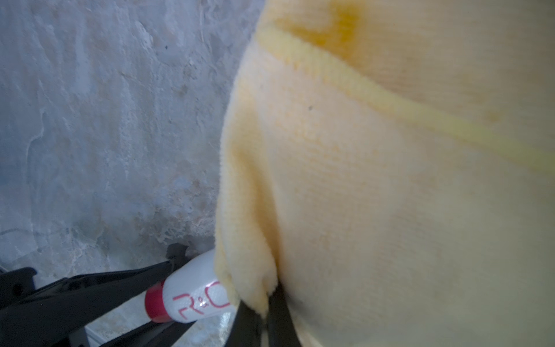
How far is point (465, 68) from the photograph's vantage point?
2.43 inches

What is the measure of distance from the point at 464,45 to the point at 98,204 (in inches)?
9.23

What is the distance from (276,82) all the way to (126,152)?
0.422ft

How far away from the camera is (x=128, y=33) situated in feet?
0.371

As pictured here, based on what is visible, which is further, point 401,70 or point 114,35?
point 114,35

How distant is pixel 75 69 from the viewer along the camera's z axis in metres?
0.133

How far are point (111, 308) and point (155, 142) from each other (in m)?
0.089

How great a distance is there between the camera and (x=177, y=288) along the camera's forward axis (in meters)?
0.113

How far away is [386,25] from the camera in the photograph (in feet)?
0.199

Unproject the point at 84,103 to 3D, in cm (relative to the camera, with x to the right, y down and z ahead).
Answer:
(-13.1, -4.7, 13.8)

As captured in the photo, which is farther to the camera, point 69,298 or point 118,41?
point 118,41

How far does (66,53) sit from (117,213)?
11.0 centimetres

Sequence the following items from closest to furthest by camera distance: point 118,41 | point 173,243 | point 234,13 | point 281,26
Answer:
point 281,26, point 234,13, point 118,41, point 173,243

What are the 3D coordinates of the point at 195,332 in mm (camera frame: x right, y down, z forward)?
(-61, 125, 163)

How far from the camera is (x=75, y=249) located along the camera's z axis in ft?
0.631

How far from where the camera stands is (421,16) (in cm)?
6.1

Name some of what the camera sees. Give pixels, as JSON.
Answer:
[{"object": "cloth", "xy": [375, 180]}]

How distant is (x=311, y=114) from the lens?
58 millimetres
